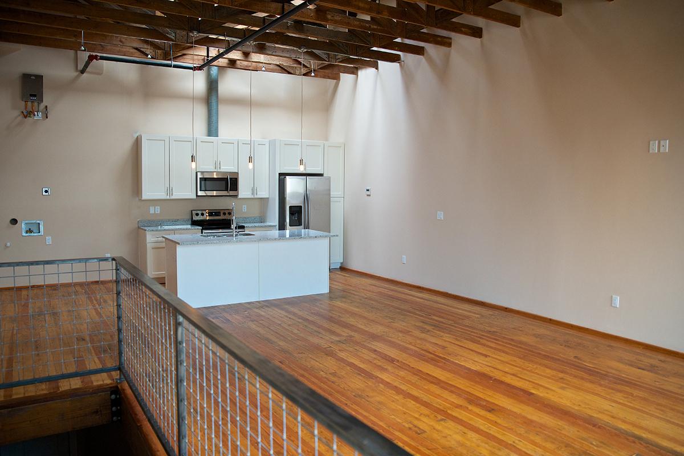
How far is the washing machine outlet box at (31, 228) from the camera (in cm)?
748.4
